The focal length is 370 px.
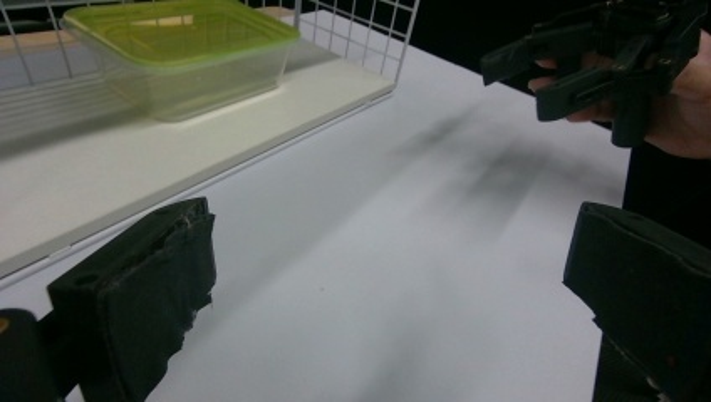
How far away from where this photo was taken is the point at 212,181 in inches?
9.75

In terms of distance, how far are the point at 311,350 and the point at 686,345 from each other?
0.482ft

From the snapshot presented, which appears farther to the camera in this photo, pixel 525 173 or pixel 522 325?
pixel 525 173

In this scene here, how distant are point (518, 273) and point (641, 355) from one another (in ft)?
0.596

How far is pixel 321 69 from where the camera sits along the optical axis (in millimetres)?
394

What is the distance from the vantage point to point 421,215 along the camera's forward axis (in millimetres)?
270

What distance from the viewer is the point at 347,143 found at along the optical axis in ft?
1.059

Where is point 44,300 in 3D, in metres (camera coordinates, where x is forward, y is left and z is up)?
(0.168, 0.145, -0.046)

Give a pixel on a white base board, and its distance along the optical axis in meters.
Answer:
[108, 180], 0.213 meters

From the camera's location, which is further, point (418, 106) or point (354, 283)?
point (418, 106)

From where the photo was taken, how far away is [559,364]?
0.653 feet

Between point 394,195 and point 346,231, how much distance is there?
0.059m

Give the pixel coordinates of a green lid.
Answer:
[180,52]

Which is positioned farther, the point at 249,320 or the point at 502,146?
the point at 502,146

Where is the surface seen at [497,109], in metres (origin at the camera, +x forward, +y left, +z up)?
(0.451, -0.176, 0.114)

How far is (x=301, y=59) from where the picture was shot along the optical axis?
40.4 cm

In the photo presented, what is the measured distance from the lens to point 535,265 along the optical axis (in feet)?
0.834

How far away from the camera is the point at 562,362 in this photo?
0.200 meters

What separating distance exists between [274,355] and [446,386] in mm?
85
